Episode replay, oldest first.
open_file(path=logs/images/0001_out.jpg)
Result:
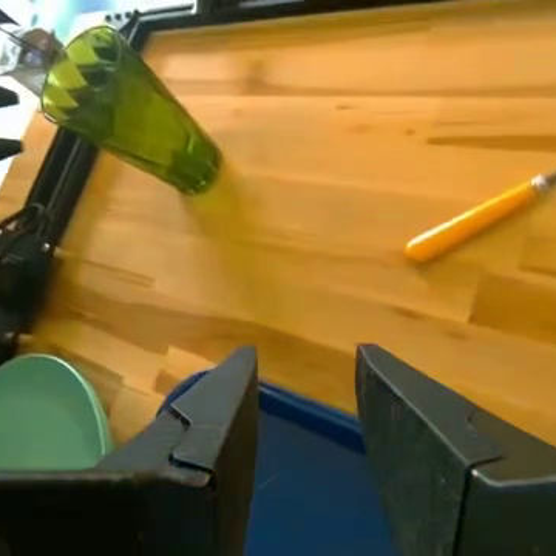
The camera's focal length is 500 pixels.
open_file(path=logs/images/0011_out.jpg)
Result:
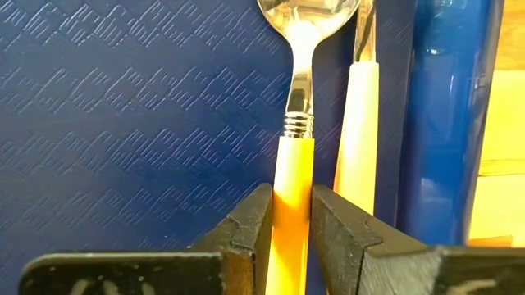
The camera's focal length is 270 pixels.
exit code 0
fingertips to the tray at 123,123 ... Left by 2.6 in; up by 1.1 in; forward by 0.1 in.
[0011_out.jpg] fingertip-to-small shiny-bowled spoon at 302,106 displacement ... Right by 0.1 in; up by 1.4 in; forward by 0.2 in.
